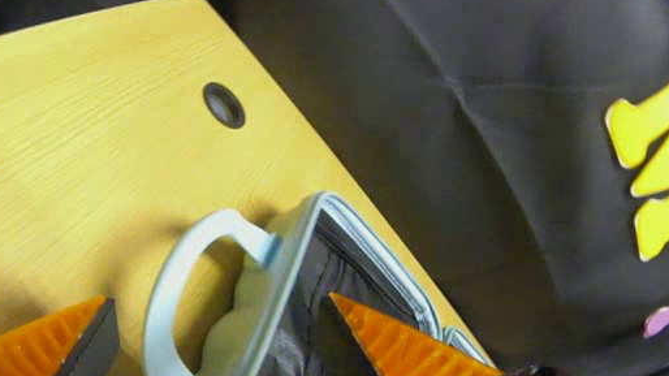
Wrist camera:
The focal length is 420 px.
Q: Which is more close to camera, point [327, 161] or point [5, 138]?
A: point [5, 138]
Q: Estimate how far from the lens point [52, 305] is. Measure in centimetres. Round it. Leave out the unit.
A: 14
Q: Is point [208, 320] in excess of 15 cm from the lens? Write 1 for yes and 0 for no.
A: 1
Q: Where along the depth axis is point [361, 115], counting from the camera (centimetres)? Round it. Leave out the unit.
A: 48
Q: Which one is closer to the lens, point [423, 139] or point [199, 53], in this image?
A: point [199, 53]
